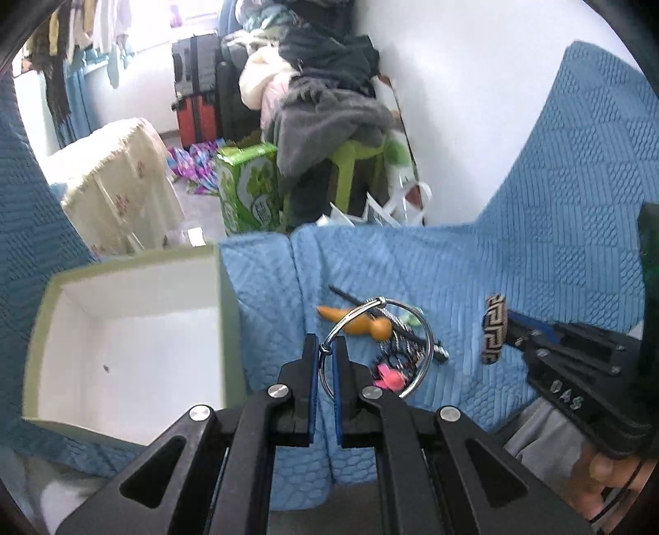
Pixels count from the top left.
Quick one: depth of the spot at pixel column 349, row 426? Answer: Somewhere near 6.5 cm.
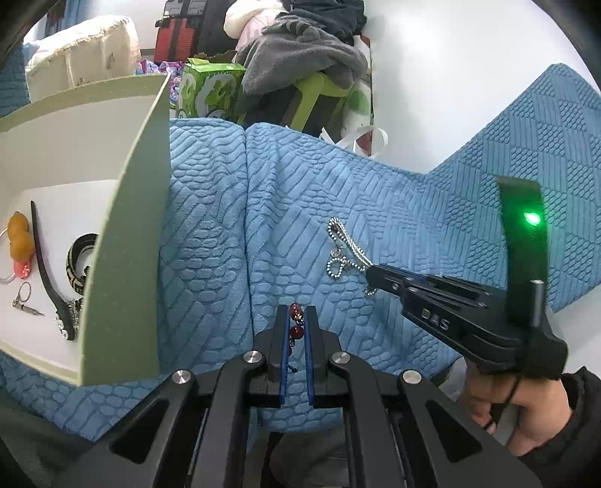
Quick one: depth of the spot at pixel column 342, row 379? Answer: Somewhere near 7.2 cm.
